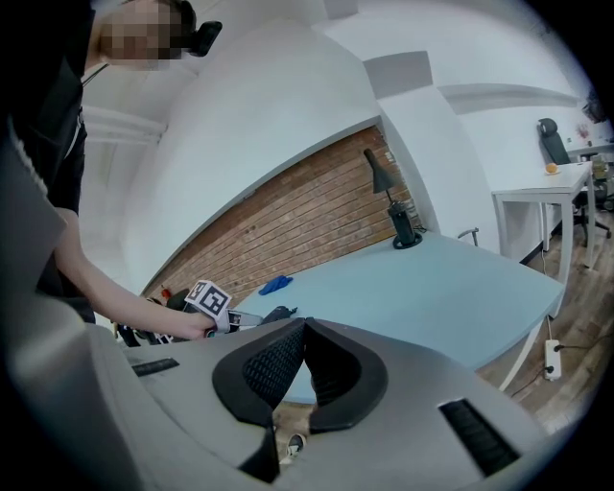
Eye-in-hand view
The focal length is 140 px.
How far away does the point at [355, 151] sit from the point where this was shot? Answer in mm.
approx. 762 mm
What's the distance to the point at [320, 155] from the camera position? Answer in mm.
approx. 819 mm
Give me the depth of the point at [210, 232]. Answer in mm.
approx. 1178 mm
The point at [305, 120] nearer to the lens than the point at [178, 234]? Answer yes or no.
yes
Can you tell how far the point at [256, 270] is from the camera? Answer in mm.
approx. 1121 mm
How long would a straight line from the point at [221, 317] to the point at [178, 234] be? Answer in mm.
approx. 1403 mm
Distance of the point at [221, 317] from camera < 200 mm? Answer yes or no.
no
